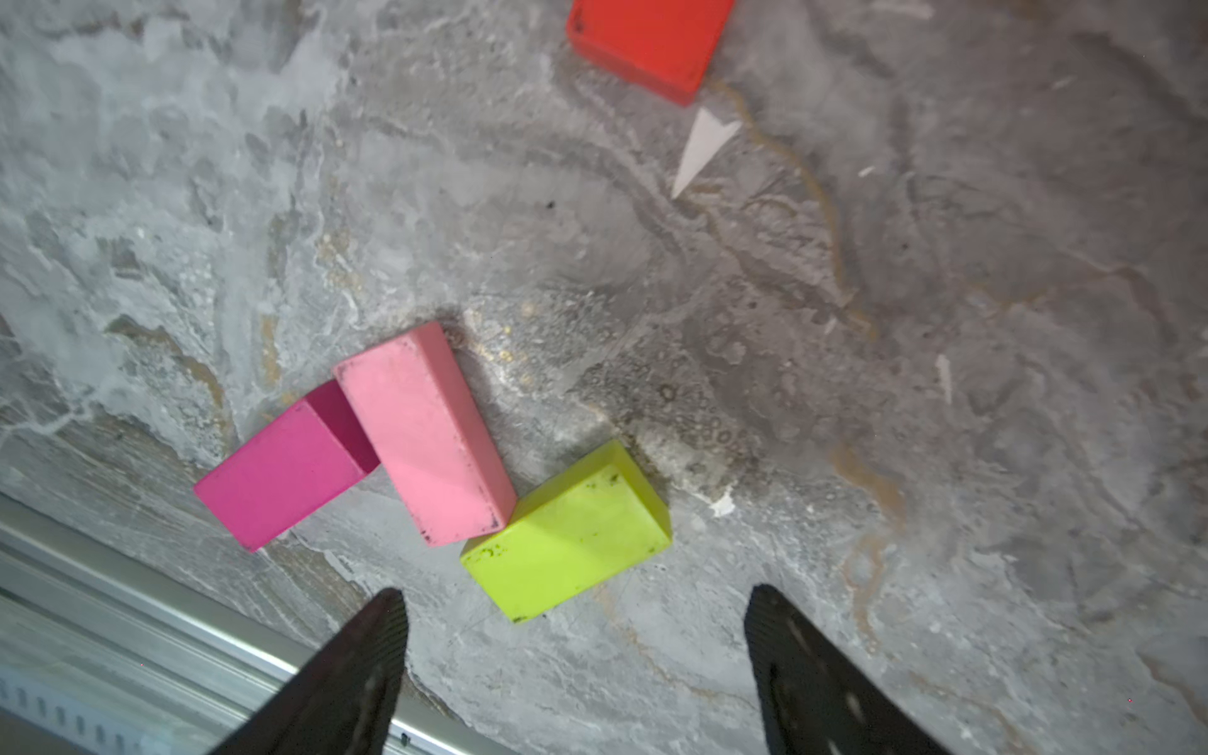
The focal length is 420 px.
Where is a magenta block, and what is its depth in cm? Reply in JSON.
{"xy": [307, 457], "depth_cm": 12.8}
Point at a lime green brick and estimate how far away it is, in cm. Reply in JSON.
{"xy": [589, 525], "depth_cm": 12.1}
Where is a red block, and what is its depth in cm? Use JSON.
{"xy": [652, 40], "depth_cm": 8.4}
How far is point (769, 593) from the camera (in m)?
0.089
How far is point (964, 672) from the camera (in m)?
0.138
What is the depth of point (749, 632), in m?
0.097
